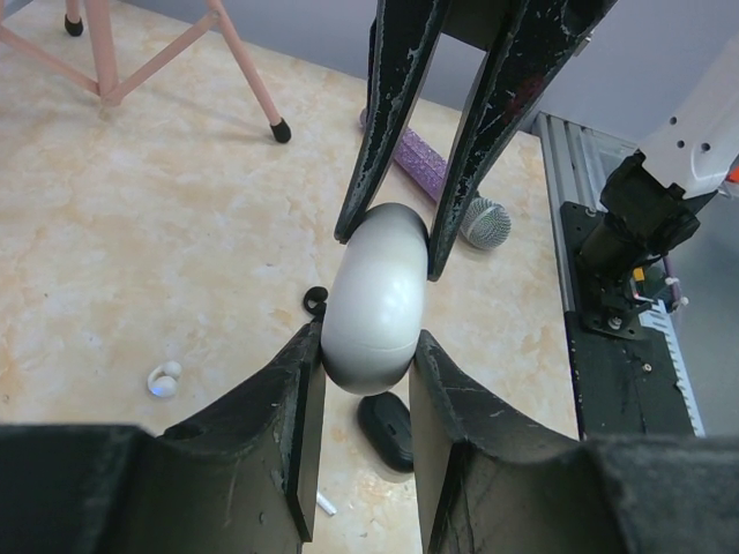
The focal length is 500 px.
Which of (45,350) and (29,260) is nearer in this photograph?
(45,350)

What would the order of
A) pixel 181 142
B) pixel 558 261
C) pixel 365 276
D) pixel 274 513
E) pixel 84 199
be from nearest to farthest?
1. pixel 274 513
2. pixel 365 276
3. pixel 84 199
4. pixel 181 142
5. pixel 558 261

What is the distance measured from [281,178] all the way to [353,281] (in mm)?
442

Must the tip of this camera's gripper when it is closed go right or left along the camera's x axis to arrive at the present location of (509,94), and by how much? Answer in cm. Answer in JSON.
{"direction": "right", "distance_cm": 3.6}

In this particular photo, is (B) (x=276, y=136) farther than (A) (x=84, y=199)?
Yes

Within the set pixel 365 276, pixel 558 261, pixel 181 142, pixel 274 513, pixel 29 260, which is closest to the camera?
pixel 274 513

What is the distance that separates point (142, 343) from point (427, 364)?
335mm

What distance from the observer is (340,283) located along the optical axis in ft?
0.41

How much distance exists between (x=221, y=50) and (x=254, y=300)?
1.359 ft

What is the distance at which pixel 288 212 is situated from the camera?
0.51 m

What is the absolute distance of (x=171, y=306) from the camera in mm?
411

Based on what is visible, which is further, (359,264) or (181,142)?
(181,142)

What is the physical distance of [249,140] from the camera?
0.57 metres

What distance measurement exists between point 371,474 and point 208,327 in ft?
0.57

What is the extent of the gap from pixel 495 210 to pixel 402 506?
0.31m

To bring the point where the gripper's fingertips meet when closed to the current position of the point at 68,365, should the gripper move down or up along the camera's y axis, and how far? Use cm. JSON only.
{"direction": "down", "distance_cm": 4.5}

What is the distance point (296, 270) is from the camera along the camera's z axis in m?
0.47

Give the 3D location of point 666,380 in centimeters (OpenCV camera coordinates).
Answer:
(29.5, 10.3, 49.5)

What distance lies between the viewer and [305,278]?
18.33 inches

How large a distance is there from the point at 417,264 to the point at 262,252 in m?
0.36

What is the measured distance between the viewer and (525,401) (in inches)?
17.49

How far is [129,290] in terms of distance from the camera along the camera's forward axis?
1.346 ft

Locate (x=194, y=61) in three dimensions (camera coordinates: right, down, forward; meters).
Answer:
(-0.225, -0.277, 0.635)

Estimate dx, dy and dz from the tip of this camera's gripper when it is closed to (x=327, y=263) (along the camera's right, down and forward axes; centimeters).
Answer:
(-4.0, -3.2, 33.5)

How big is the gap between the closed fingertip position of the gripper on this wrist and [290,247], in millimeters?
347

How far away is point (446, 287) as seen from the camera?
0.50m

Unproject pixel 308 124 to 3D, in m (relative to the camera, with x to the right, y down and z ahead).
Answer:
(-0.075, -0.189, 0.615)
